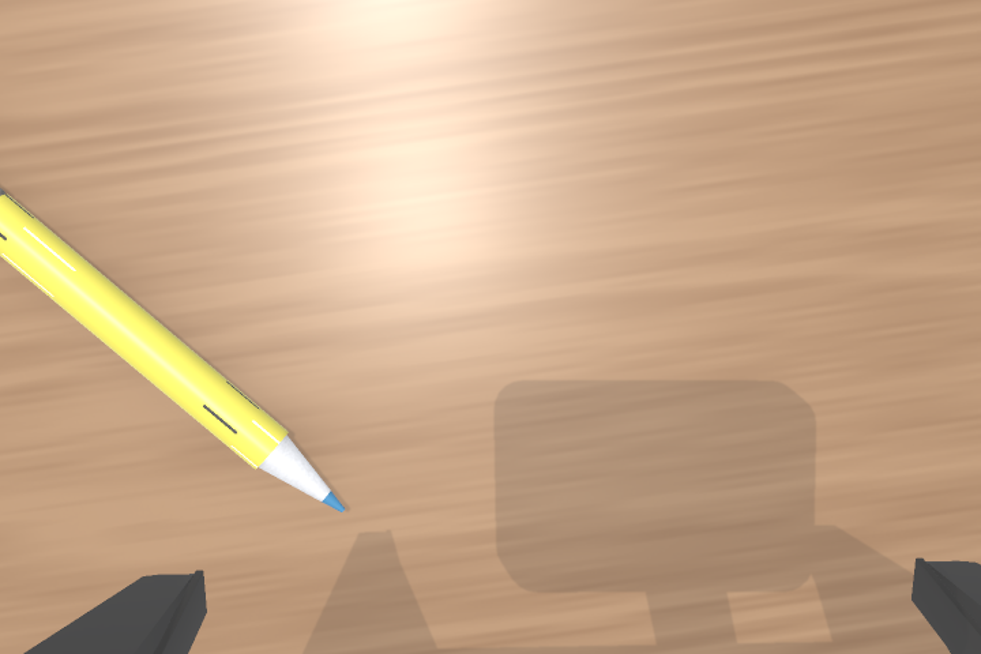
sideways + vertical offset from gripper axis to the surface at x=154, y=128
Move 3.1 in left and 1.7 in up.
sideways + vertical offset from gripper axis to the pen
Move 3.3 in left and 0.1 in up.
sideways + vertical offset from gripper axis to the surface at x=758, y=166
Move 2.0 in right and 1.4 in up.
I need to center on the surface at x=763, y=557. Shift left or right?
Right, that's it.
Guess how far the surface at x=763, y=557 is from the lens.
The depth is 9.9 in.
From where this photo was taken, how far away is the surface at x=758, y=166?
The depth is 9.4 in.
Forward gap along the gripper's pointing direction between gripper tips and the pen?
About 4.2 in along the axis.
